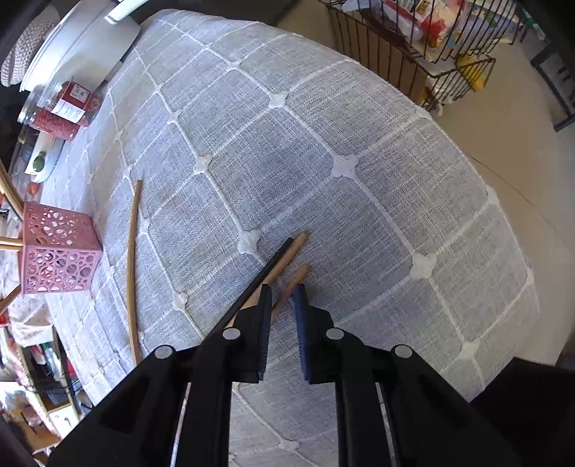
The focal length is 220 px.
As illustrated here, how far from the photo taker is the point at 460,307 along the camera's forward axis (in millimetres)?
95

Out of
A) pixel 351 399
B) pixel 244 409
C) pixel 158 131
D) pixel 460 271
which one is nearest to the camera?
pixel 351 399

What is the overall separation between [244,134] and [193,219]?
0.228ft

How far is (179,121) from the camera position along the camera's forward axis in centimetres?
15.9

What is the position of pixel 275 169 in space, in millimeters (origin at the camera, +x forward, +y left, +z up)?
(132, 5, 42)

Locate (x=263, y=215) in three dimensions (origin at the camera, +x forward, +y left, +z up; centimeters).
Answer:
(13.2, 1.2, 1.3)

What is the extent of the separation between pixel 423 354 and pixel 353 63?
0.681 feet

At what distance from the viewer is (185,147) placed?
154mm

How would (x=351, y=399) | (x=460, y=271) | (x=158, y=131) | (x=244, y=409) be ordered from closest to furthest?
(x=351, y=399) < (x=460, y=271) < (x=244, y=409) < (x=158, y=131)

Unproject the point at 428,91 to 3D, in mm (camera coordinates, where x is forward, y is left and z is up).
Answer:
(306, -297, 300)

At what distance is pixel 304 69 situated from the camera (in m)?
0.131

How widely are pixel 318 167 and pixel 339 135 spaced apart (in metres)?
0.025

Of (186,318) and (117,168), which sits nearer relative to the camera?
(186,318)

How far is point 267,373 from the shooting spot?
122mm

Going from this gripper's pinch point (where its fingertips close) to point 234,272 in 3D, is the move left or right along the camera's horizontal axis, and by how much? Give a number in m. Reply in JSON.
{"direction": "left", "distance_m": 0.031}

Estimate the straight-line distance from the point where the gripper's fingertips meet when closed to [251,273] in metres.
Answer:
0.025

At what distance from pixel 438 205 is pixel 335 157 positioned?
0.221ft

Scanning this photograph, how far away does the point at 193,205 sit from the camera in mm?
148

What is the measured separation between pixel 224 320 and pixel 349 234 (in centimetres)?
9.5

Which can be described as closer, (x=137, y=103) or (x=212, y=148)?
(x=212, y=148)

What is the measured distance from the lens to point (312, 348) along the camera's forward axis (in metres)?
0.070

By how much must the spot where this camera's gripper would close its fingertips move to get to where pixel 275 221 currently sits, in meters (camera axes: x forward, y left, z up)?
(0.000, 0.006, 0.046)

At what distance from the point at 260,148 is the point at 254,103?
0.135ft

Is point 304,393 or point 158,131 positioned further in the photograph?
point 158,131

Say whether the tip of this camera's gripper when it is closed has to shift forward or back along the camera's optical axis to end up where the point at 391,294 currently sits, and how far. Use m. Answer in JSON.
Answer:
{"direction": "back", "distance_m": 0.021}

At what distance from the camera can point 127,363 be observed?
16.3 centimetres

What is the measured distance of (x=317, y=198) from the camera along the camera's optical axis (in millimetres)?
124
